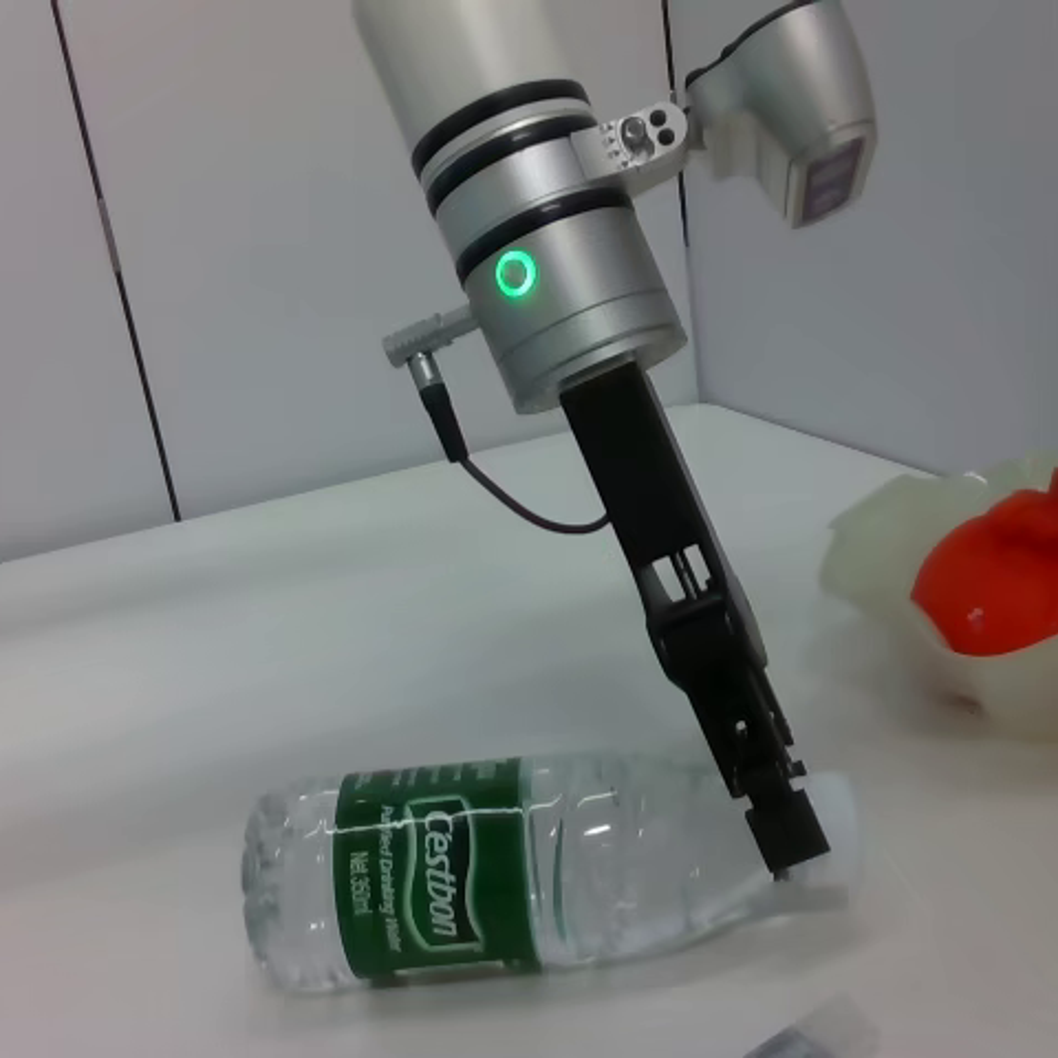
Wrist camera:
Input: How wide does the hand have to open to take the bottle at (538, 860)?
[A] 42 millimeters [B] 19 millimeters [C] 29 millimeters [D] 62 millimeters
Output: D
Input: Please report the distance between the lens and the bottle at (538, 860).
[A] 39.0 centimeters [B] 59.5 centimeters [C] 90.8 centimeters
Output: A
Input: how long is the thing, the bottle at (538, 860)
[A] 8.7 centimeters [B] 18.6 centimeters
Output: B
